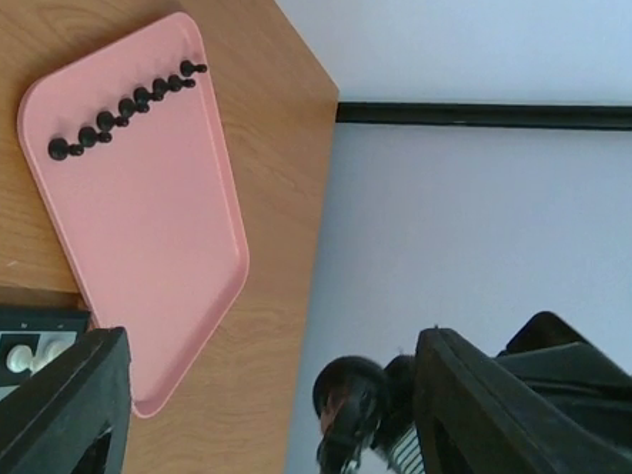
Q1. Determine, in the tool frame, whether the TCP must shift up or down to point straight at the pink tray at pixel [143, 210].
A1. down

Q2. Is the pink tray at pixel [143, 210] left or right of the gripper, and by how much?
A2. 11.0 cm left

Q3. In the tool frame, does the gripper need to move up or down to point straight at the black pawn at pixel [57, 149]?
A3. down

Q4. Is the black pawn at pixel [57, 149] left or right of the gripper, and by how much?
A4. 14.6 cm left

